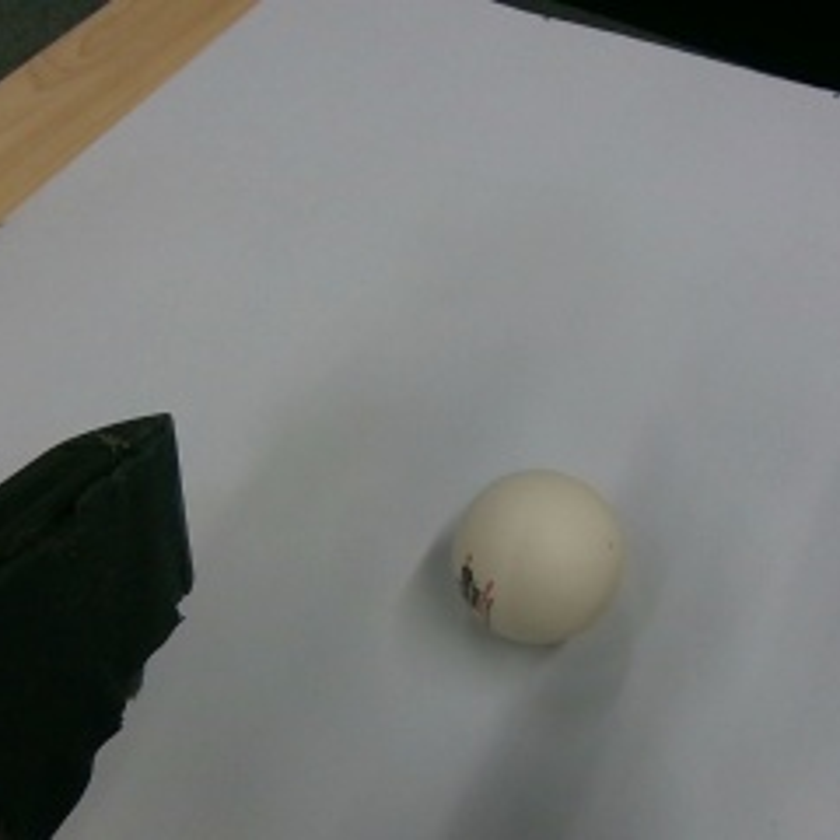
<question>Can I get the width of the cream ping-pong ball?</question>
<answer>around 4cm</answer>
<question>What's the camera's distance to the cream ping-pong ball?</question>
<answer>around 16cm</answer>
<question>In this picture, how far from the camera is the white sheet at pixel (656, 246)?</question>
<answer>around 26cm</answer>
